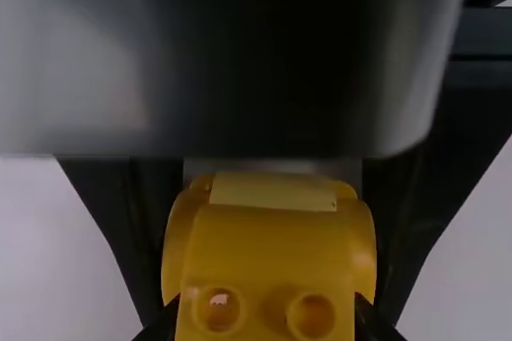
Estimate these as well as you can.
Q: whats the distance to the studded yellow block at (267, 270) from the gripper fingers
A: Approximately 2.6 cm
